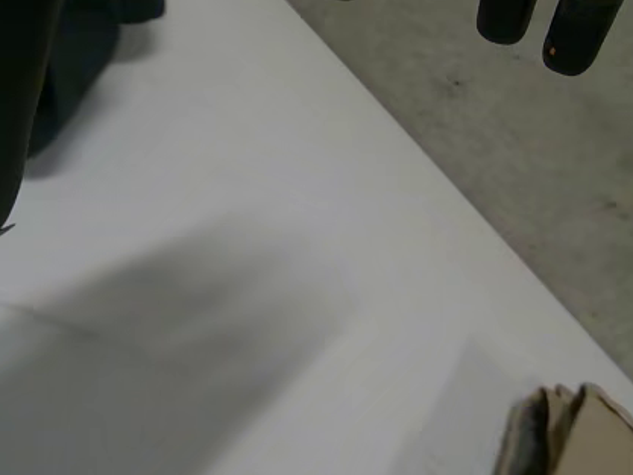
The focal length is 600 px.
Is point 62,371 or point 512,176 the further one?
point 512,176

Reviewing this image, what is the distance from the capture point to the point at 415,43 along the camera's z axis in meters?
0.641

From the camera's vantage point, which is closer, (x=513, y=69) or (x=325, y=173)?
(x=325, y=173)

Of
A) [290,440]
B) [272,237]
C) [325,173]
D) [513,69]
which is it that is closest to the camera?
[290,440]

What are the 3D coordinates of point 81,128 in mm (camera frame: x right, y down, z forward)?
(-125, -58, 314)

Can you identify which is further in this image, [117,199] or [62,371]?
[117,199]

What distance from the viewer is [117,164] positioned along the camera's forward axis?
12.35 inches

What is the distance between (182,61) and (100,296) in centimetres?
23.3

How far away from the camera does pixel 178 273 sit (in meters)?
0.293

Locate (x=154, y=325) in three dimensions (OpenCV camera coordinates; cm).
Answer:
(-7.1, 3.8, 26.4)

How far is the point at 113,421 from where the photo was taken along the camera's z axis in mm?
224

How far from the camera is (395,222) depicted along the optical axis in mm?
494

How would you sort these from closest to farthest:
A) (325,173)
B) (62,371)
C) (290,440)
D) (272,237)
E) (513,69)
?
(62,371) < (290,440) < (272,237) < (325,173) < (513,69)

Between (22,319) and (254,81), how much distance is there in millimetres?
315

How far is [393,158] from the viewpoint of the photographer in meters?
0.589

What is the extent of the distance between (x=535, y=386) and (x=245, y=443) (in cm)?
30.0

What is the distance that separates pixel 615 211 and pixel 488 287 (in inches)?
6.93

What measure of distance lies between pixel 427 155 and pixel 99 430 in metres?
0.519

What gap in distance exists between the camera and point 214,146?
15.19 inches

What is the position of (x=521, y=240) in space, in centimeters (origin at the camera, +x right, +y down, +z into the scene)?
(22.3, 0.3, 65.2)

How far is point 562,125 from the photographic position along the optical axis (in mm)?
600

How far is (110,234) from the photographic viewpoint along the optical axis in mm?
279

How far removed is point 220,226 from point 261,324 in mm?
63
